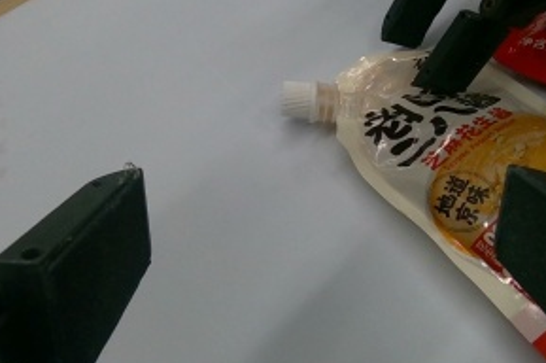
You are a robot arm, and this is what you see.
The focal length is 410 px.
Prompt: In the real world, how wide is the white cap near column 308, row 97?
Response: 2.6 centimetres

